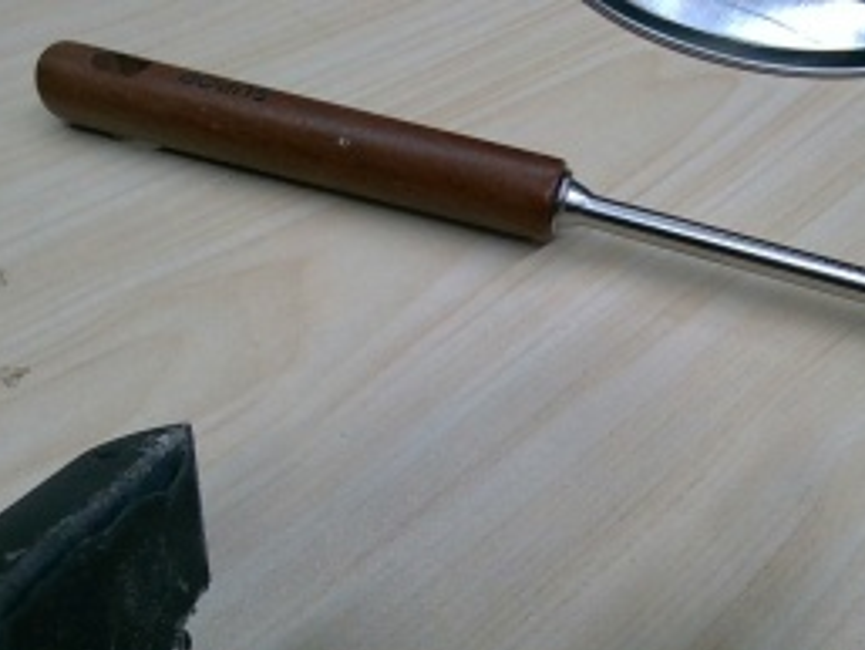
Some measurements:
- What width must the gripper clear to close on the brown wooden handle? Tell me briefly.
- Around 18 mm across.
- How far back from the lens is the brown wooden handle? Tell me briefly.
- Roughly 157 mm from the viewpoint.
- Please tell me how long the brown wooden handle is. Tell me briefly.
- It's about 123 mm long.
